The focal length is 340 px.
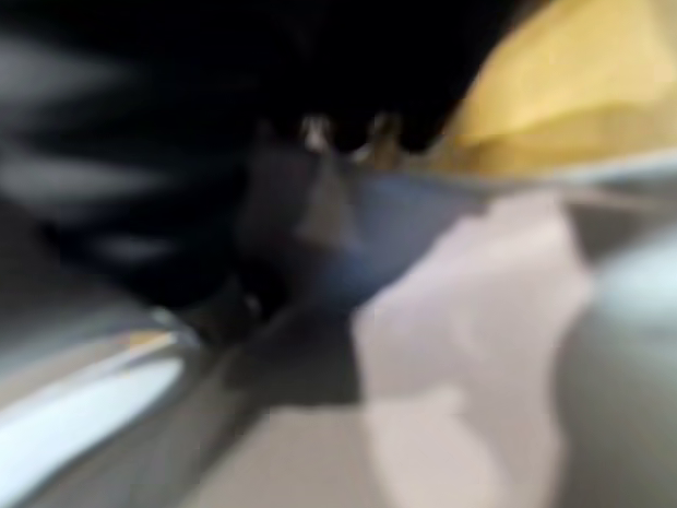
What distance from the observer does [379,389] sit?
0.288 ft

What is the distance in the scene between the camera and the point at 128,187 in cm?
6.2

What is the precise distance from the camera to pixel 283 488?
7.4cm

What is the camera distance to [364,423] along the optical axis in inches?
3.25

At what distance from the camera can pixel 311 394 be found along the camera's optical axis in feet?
0.30

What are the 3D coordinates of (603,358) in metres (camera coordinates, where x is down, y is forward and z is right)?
(0.024, 0.079, 0.060)

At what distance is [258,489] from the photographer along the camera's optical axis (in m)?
0.07

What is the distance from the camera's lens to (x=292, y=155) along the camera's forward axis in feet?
0.32

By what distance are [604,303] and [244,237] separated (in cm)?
9.5

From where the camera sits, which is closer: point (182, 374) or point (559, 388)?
point (559, 388)

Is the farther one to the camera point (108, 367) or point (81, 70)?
point (108, 367)

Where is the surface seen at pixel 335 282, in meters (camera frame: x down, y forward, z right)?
(0.009, 0.108, -0.001)

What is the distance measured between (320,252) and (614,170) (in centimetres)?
8.6

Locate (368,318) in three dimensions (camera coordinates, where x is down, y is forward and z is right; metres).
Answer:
(0.019, 0.102, 0.009)

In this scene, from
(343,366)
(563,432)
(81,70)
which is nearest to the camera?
(81,70)

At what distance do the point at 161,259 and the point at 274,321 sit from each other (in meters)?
0.04

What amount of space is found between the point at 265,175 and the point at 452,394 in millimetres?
75

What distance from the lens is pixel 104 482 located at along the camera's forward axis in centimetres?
8.4

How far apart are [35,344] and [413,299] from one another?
97 millimetres

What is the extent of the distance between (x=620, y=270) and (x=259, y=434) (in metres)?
0.10

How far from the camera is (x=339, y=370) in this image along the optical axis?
94 mm

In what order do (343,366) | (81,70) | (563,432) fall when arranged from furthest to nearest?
(343,366) → (563,432) → (81,70)

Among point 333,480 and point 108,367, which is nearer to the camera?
point 333,480
